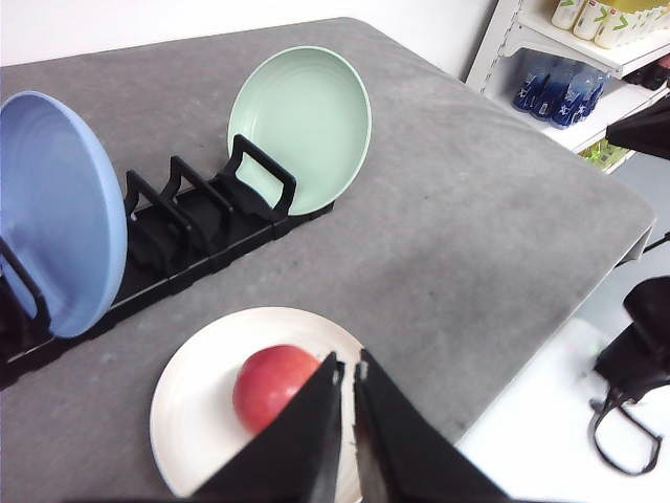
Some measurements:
white plate (x, y): <200, 392>
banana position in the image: Not found
